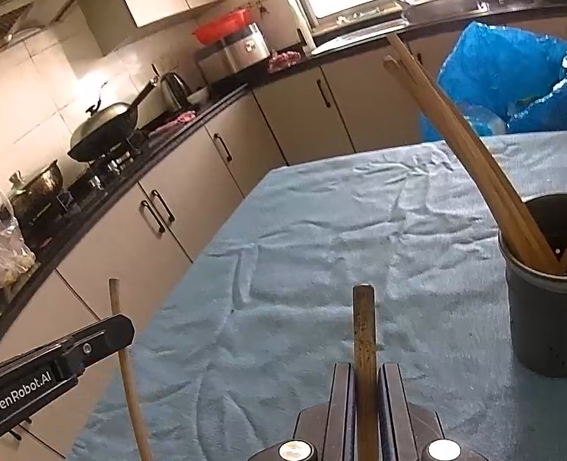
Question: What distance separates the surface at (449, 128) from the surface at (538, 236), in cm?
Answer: 8.6

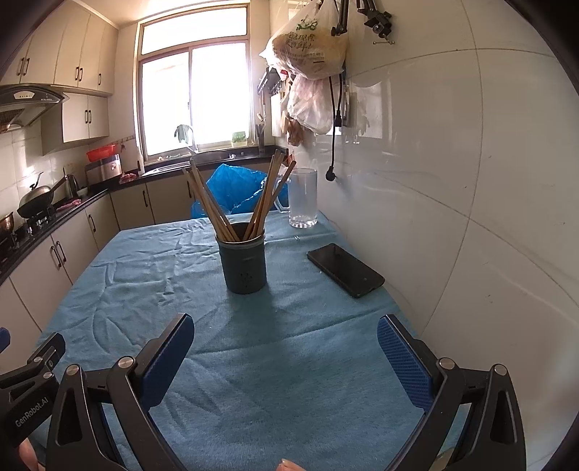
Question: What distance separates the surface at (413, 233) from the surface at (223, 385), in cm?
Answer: 46.2

